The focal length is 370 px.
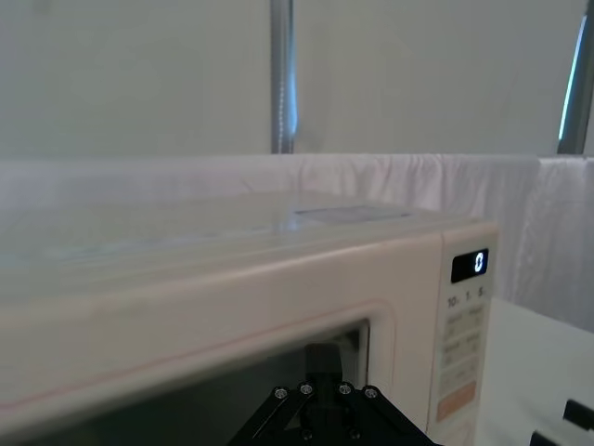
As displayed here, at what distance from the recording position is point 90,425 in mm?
168

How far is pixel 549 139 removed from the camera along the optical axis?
147.7 centimetres

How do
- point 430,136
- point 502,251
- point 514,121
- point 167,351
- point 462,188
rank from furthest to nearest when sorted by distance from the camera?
point 514,121
point 430,136
point 502,251
point 462,188
point 167,351

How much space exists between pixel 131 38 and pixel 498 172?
2.813 feet

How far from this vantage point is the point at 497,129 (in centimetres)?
128.5

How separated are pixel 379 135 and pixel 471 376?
0.77m

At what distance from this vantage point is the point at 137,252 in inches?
8.62

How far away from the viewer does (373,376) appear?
0.888ft

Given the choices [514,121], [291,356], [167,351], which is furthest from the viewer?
[514,121]

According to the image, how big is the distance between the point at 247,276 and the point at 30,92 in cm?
64.6

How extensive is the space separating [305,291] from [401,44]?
96.7 cm

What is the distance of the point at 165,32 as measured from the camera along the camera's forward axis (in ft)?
2.30

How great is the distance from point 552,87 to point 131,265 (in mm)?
1707

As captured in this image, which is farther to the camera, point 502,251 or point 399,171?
point 502,251

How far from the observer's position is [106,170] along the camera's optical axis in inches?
18.41

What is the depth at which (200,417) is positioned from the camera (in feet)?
0.67

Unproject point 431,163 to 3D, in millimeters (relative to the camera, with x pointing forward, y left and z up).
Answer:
(772, -276, 125)

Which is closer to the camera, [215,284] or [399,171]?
[215,284]

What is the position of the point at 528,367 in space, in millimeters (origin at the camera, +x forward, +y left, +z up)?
(534, -336, -211)

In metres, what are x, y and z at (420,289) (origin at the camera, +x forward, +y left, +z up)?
(0.277, -0.091, -0.050)

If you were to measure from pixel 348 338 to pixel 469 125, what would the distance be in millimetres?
1156

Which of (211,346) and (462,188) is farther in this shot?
(462,188)

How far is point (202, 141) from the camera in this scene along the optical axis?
30.44 inches
